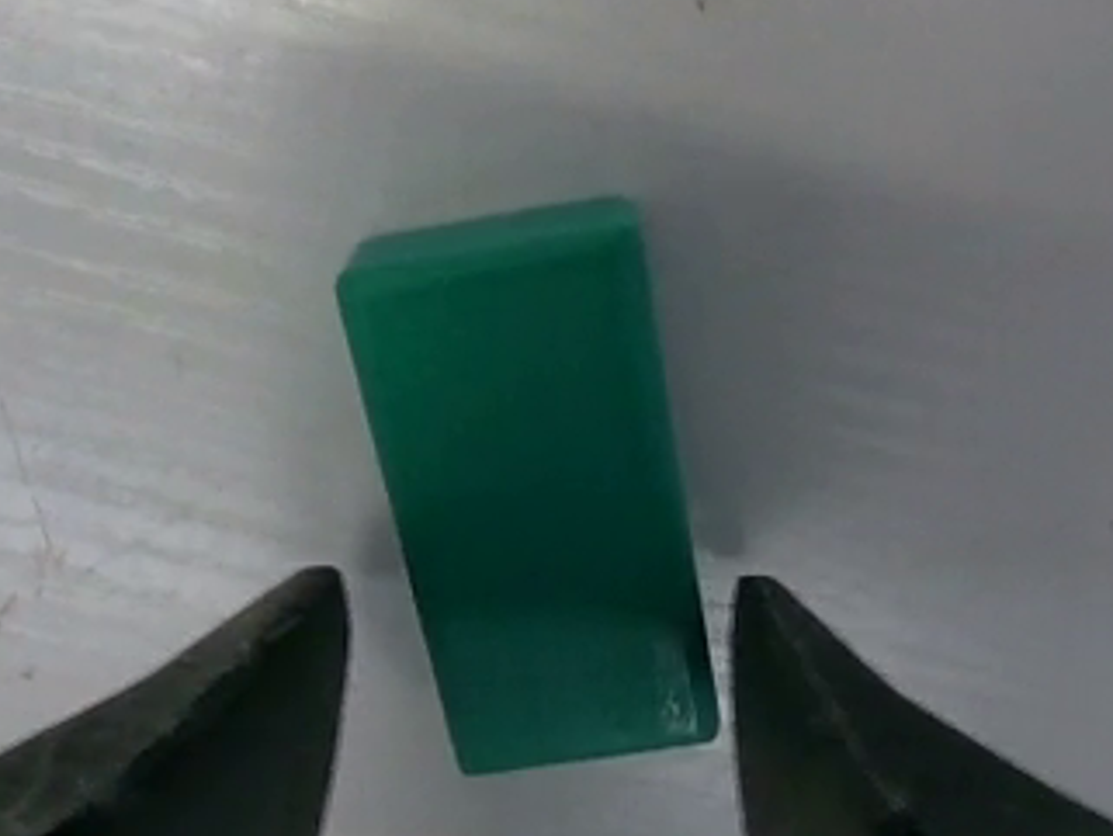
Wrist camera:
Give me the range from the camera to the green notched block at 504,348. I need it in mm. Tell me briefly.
The camera sees the green notched block at 504,348 at a depth of 134 mm.

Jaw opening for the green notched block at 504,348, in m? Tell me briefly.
The real width of the green notched block at 504,348 is roughly 0.030 m.

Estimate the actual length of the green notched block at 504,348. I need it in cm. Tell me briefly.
End to end, the green notched block at 504,348 spans about 6.1 cm.

